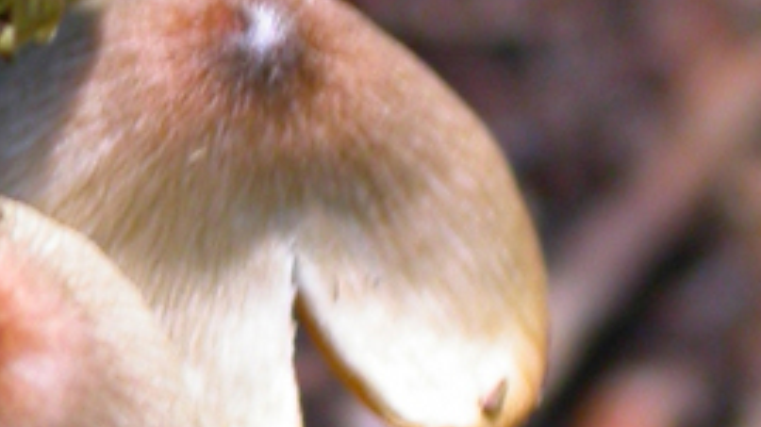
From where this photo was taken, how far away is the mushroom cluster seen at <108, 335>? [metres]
0.090
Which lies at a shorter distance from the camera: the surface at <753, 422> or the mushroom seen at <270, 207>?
mushroom seen at <270, 207>
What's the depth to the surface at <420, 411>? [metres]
0.100
